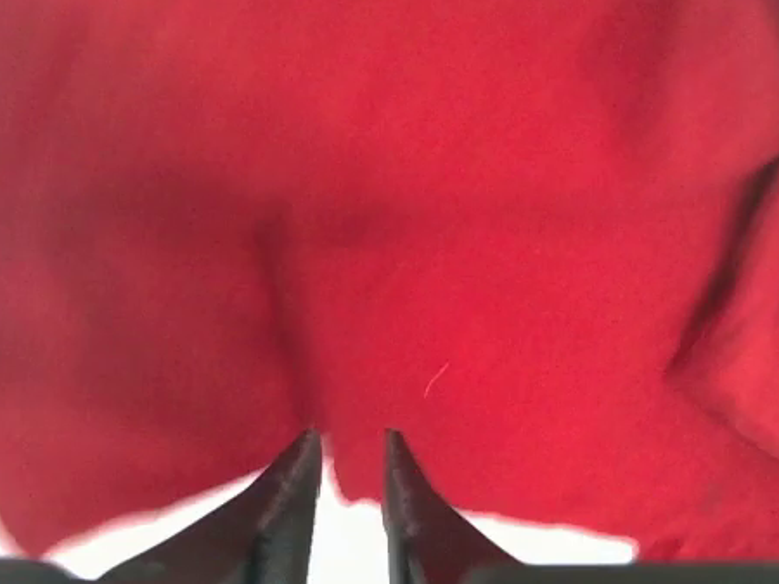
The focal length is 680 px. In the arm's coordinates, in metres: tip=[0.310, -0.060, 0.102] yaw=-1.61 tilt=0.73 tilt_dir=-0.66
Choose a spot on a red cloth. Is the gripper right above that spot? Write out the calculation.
Red cloth: pixel (570, 212)
Where the gripper would land: (238, 345)
Offset right in the image ≈ 0.131 m
Offset up in the image ≈ 0.038 m
Image right, in the arm's axes = (cos(yaw), sin(yaw)) = (cos(-1.61), sin(-1.61)) = (-0.039, -0.999)
Image up, in the arm's axes = (-sin(yaw), cos(yaw)) = (0.999, -0.039)
Move = offset right * image right + offset up * image up = 0.131 * (-0.039, -0.999) + 0.038 * (0.999, -0.039) = (0.033, -0.132) m
Target = tip + move = (0.310, -0.060) + (0.033, -0.132) = (0.343, -0.192) m
Length of the move = sqrt(0.033^2 + (-0.132)^2) = 0.136 m
Lined up (within 0.02 m)? 0.136 >= 0.02, so no
